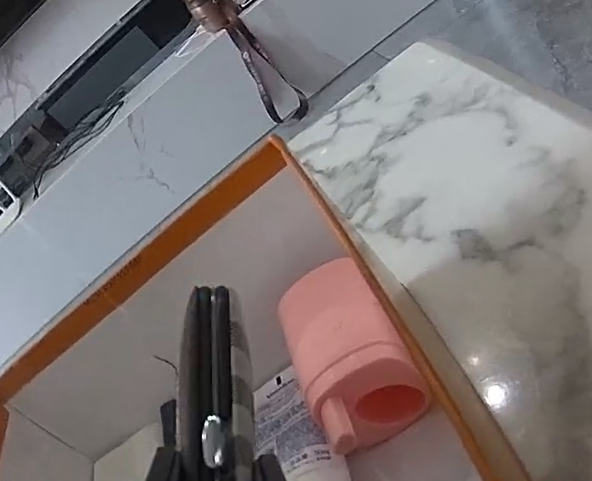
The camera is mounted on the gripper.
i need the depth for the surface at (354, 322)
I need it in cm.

27.1 centimeters

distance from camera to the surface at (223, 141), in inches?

69.5 inches

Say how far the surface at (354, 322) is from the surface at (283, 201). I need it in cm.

7.2 centimeters

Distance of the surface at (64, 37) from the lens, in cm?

176.3 centimeters

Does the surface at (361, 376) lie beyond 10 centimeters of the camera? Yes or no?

Yes

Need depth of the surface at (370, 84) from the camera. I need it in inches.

22.1 inches

